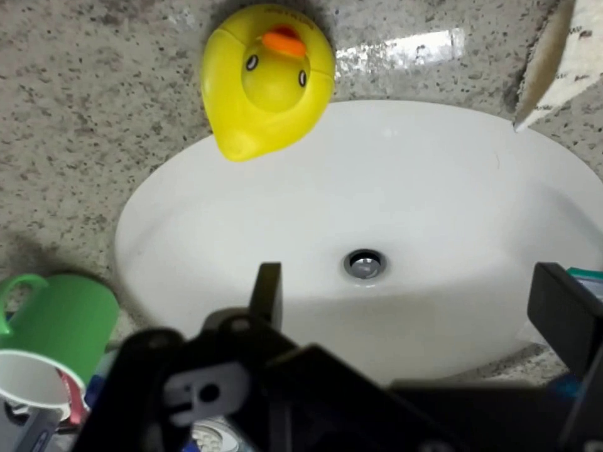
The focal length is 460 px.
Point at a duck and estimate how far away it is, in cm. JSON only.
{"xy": [271, 87], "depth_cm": 22.3}
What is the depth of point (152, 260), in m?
0.401
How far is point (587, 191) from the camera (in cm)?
33.1
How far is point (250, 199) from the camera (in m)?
0.355
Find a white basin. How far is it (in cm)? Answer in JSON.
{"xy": [415, 182], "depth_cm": 34.1}
